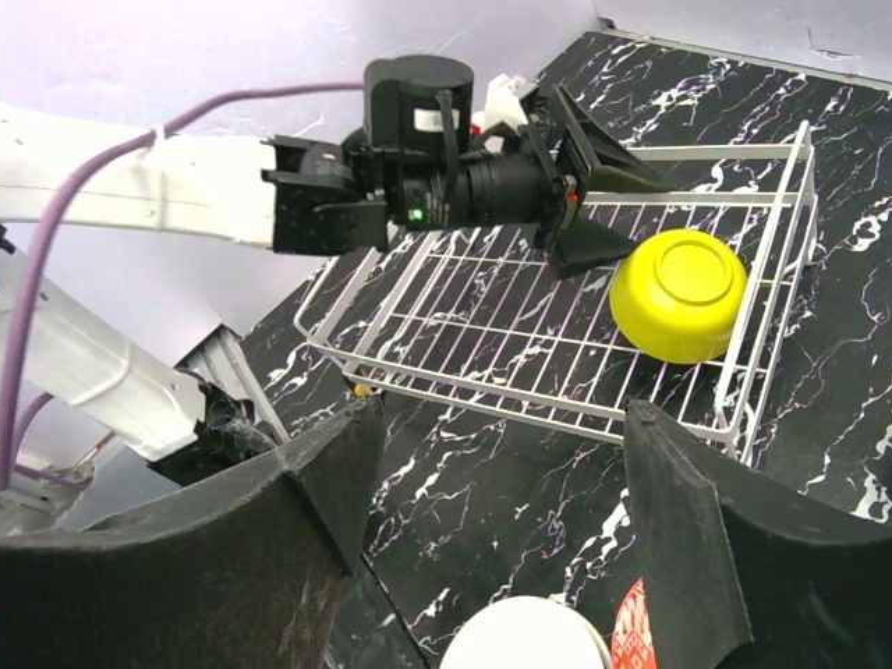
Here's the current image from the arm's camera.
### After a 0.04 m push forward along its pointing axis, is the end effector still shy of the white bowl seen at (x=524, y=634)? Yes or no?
No.

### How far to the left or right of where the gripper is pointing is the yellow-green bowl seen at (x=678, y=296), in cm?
Right by 12.0 cm.

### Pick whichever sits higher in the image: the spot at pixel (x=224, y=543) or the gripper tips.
The gripper tips.

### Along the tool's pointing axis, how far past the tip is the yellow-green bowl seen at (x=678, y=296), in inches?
9.0 in.

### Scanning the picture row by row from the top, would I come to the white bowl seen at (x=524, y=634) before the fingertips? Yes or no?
No.

